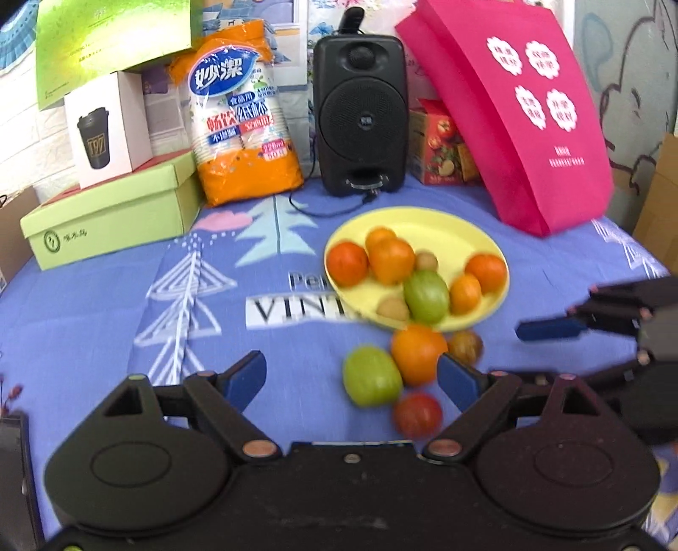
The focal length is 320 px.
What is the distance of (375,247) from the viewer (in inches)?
11.90

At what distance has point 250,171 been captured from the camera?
0.43m

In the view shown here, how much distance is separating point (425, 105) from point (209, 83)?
0.33 meters

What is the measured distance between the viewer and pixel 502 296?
0.27 metres

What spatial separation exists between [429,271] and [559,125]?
40.9 cm

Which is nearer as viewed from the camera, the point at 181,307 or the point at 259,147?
the point at 181,307

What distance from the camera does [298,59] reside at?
1.420ft

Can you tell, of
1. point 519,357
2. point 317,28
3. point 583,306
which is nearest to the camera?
point 583,306

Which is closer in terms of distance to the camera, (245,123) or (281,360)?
(281,360)

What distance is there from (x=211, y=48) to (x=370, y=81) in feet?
0.79

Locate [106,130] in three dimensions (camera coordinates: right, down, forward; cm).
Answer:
(-34.1, -20.8, 30.8)

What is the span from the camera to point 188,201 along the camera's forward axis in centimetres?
39.3

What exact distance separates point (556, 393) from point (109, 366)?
1.020 ft

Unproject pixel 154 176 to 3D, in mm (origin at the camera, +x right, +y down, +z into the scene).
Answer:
(-243, -128, 325)

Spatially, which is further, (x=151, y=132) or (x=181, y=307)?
(x=151, y=132)

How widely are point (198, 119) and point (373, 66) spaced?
26.2cm

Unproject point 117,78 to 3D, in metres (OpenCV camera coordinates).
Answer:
(-0.317, -0.274, 0.273)

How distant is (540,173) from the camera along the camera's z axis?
1.202 ft

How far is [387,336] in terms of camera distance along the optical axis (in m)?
0.26

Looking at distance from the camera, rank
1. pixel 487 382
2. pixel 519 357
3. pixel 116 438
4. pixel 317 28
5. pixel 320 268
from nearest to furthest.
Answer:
pixel 116 438 → pixel 487 382 → pixel 519 357 → pixel 320 268 → pixel 317 28

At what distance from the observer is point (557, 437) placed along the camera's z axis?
2.14 inches

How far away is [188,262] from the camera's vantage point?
336 millimetres

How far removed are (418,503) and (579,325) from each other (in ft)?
0.61
